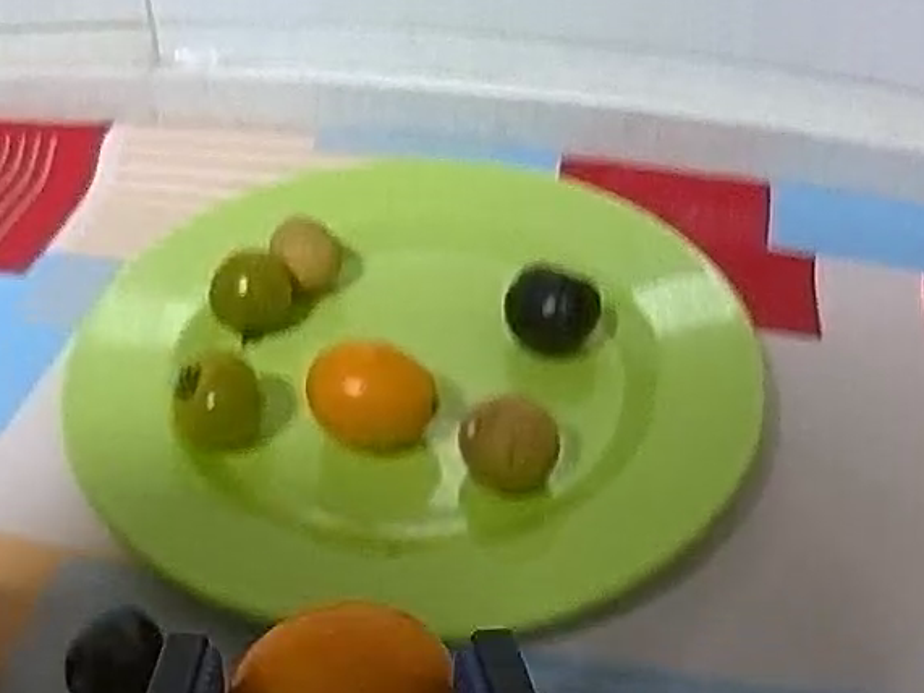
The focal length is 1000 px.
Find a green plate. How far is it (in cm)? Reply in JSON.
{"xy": [290, 523], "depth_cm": 27.0}
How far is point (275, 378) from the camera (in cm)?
31.9
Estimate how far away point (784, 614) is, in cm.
24.0
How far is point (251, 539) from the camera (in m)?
0.260
